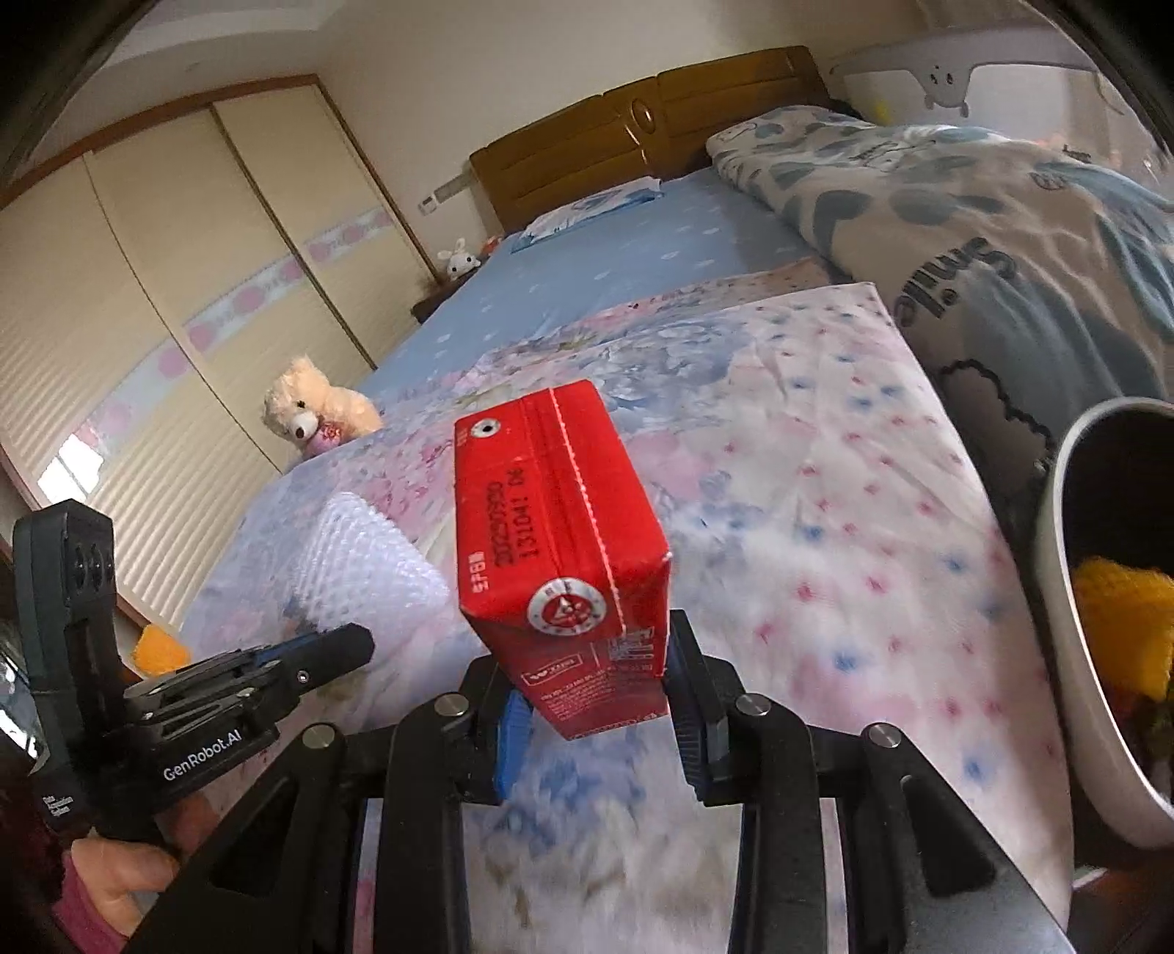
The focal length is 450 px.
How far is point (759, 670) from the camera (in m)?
0.137
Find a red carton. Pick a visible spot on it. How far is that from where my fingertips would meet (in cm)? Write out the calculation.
Where the fingertips would meet: pixel (600, 628), depth ~ 12.9 cm
Red carton: pixel (564, 555), depth ~ 6.7 cm
Ahead = object depth - fingertip depth = 6.7 - 12.9 = -6.2 cm
Right of the fingertips ~ -0.6 cm
Down from the fingertips ~ -2.9 cm
Straight-line distance = sqrt(ahead**2 + right**2 + down**2) = sqrt((-6.2)**2 + (-0.6)**2 + (-2.9)**2) = 6.9 cm
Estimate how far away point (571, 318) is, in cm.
73.6
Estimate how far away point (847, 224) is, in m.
0.414
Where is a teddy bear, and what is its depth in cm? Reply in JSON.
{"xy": [320, 415], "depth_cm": 58.5}
